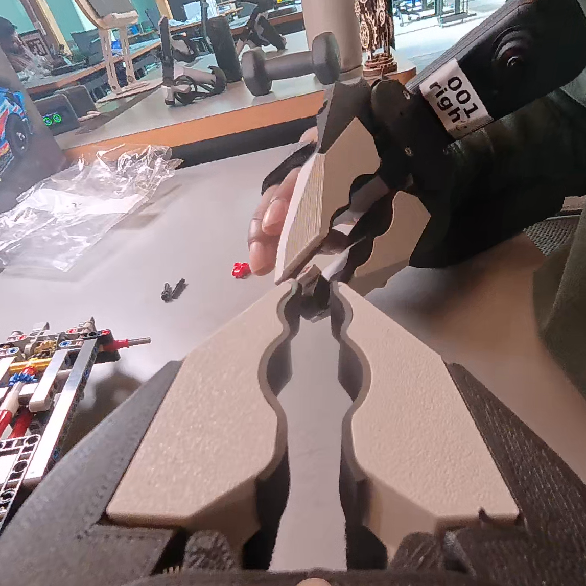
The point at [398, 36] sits 4941 mm from the camera.
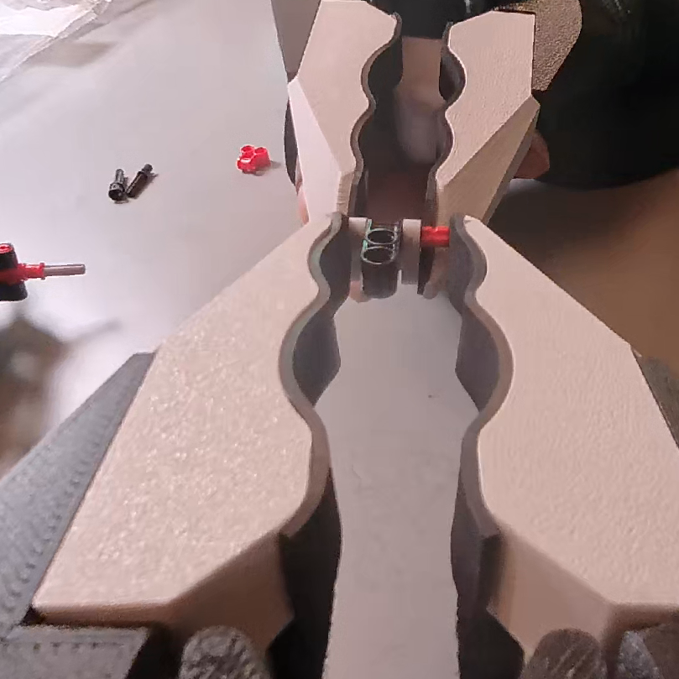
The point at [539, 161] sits 255 mm from the camera.
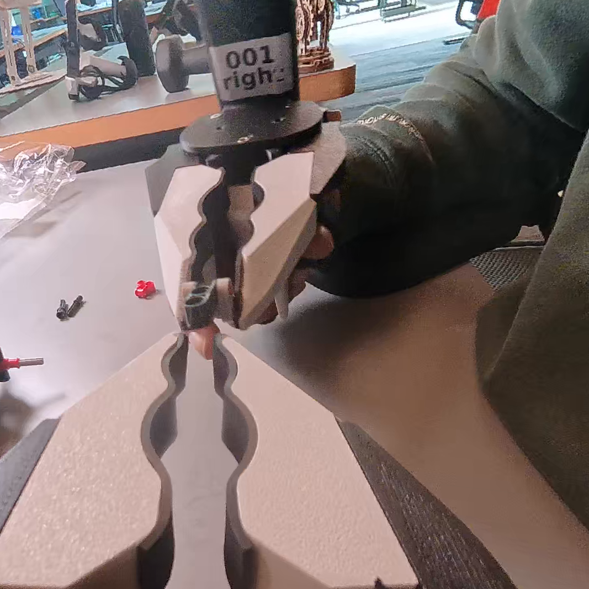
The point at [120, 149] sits 667 mm from the camera.
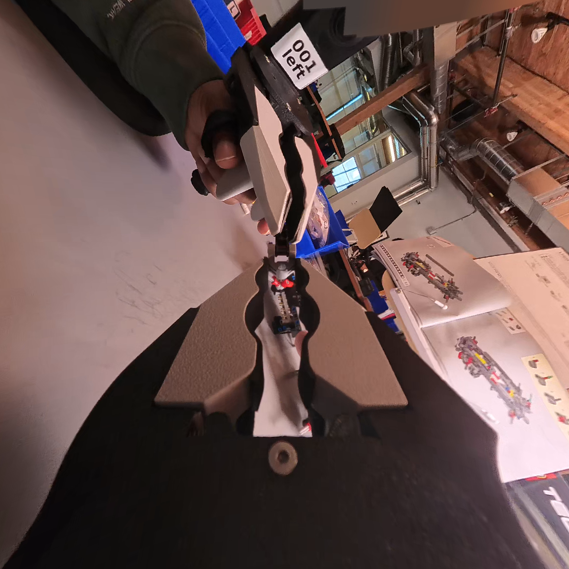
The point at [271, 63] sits 195 mm from the camera.
